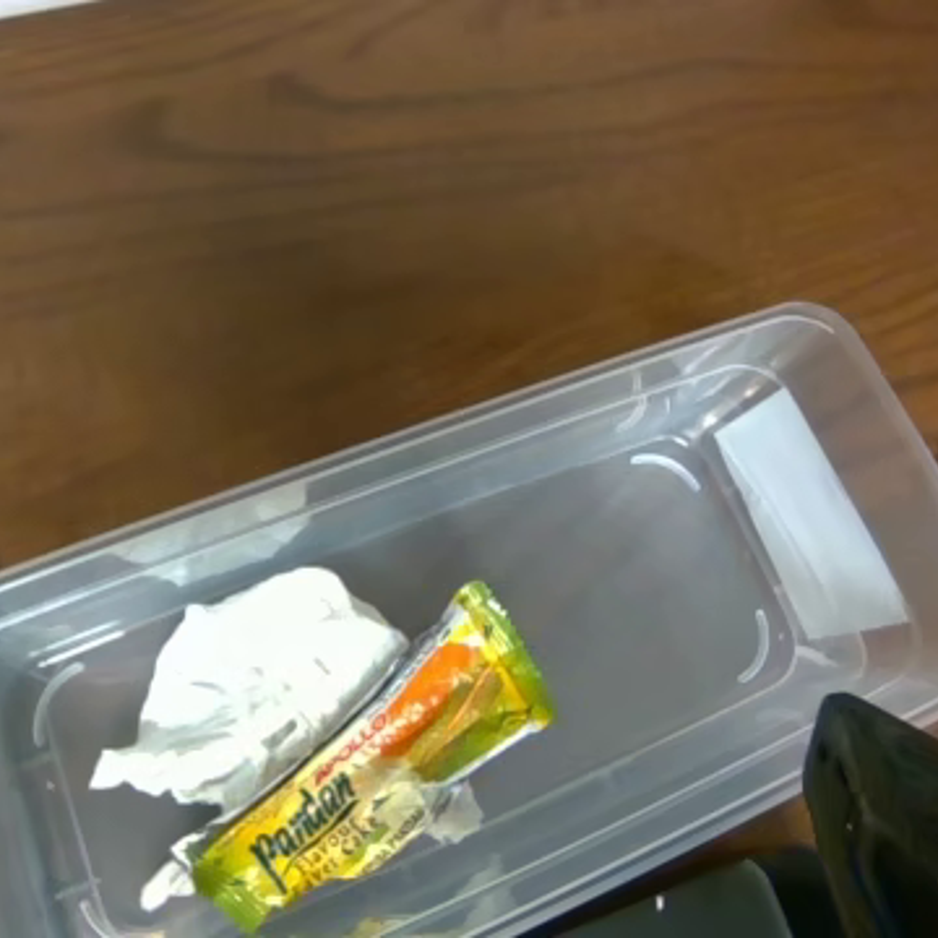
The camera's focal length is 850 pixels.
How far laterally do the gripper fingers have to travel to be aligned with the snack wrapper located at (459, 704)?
right by 2.8 centimetres
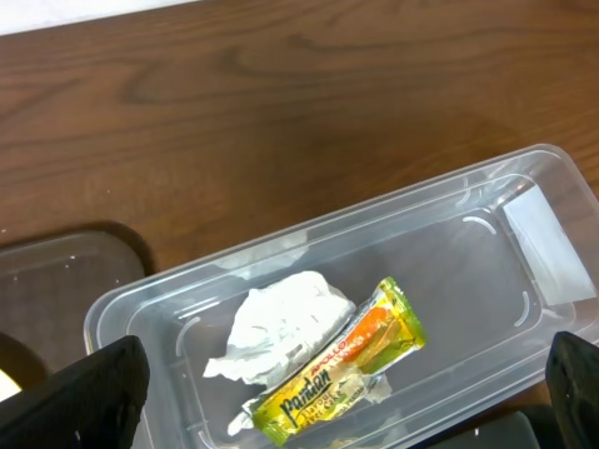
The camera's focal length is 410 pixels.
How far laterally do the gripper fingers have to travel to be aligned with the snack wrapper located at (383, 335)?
right by 3.0 centimetres
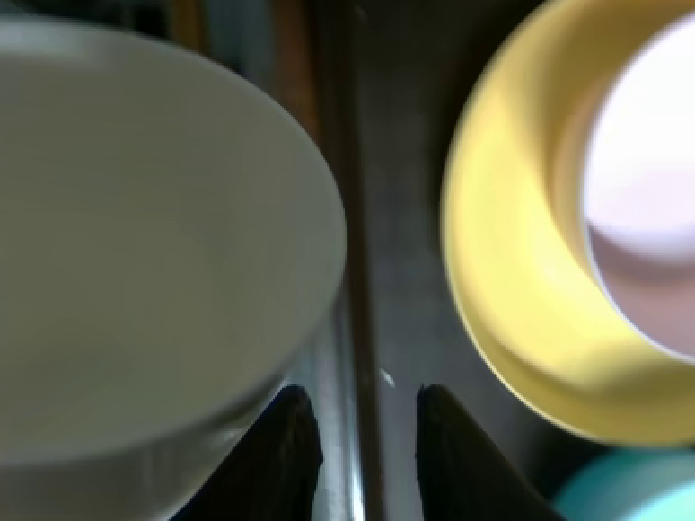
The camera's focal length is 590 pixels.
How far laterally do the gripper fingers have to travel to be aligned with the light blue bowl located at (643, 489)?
right by 10.6 centimetres
